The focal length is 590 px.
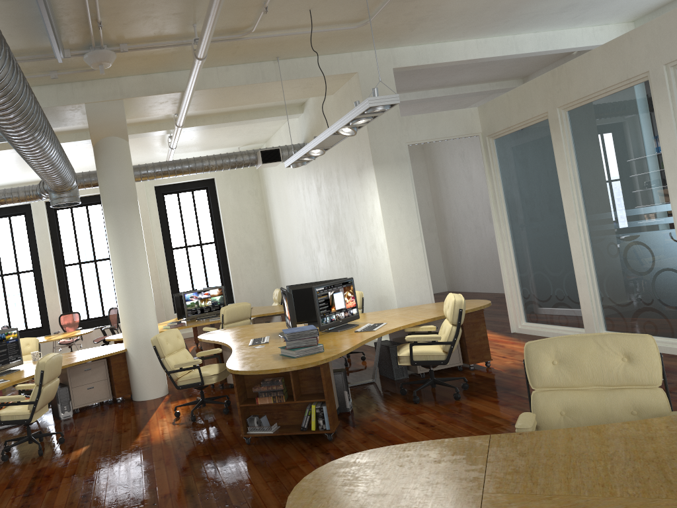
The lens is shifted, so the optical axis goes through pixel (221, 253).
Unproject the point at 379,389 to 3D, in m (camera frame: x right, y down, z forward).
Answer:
(1.81, 1.55, 6.71)

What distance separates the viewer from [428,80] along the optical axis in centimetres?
1080

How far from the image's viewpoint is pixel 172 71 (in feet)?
26.5

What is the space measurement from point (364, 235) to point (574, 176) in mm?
2968

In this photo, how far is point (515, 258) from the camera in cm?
858

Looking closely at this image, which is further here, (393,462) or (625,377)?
(625,377)

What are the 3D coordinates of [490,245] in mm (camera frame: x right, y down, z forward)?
(6333, -194, 13777)

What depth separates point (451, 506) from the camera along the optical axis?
6.66ft

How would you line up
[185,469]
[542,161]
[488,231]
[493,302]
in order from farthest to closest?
[488,231] > [493,302] > [542,161] > [185,469]

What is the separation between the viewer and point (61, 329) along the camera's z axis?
47.3ft

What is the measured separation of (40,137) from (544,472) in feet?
18.8

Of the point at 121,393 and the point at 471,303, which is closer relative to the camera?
the point at 471,303

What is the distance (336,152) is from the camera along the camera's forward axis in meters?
9.79

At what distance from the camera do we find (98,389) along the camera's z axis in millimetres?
8190

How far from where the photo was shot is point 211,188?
15.3 metres

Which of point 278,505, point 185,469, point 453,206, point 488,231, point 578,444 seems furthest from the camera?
point 453,206

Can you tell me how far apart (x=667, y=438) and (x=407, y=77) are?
9045mm

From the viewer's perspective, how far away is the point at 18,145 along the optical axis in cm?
645

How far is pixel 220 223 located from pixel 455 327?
9.95 meters

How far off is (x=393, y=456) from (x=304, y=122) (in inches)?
365

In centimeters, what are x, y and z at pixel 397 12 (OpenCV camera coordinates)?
(219, -300, 728)

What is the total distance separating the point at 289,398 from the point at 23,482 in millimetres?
2579

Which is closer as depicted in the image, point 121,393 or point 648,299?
point 648,299
